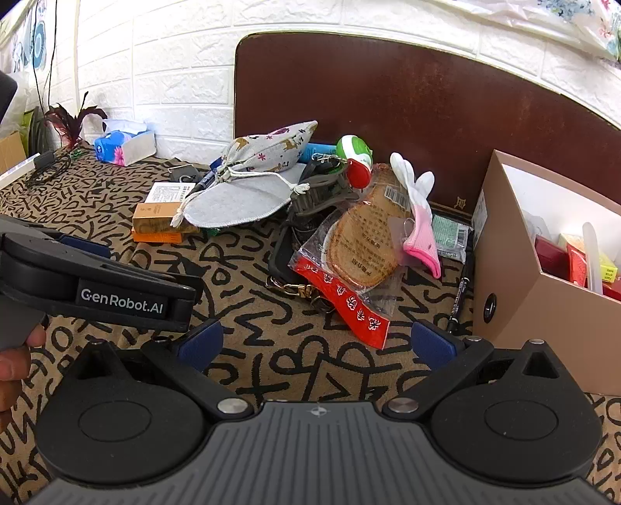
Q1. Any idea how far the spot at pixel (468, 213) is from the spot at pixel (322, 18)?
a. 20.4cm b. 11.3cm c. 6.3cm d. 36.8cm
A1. d.

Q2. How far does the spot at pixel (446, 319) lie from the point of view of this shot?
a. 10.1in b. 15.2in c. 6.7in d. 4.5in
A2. a.

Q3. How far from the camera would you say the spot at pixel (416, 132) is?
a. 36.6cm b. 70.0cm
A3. a.

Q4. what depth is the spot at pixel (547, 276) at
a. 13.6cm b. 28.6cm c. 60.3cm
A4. a.

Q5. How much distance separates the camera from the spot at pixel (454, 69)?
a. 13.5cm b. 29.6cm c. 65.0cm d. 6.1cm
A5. b.

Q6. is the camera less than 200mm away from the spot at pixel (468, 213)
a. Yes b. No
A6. b.

